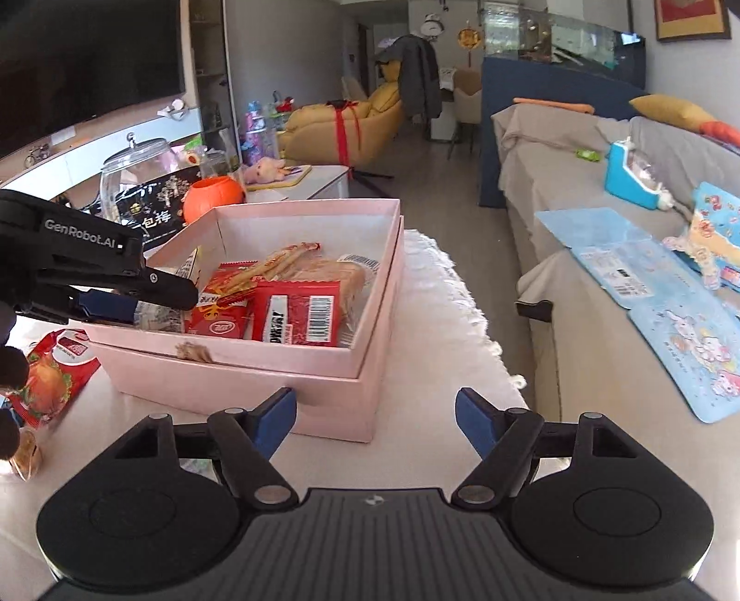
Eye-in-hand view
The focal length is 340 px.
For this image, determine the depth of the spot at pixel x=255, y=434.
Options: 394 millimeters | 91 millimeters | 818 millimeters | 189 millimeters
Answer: 91 millimeters
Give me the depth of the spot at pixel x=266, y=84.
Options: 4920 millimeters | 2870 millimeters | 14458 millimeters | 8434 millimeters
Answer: 2870 millimeters
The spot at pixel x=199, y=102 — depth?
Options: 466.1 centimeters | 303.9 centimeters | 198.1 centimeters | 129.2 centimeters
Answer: 198.1 centimeters
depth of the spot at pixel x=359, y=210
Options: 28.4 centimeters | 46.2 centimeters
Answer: 28.4 centimeters
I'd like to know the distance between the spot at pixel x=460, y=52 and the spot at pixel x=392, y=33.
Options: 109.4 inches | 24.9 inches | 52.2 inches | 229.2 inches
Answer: 52.2 inches
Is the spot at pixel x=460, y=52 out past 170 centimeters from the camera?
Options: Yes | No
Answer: Yes
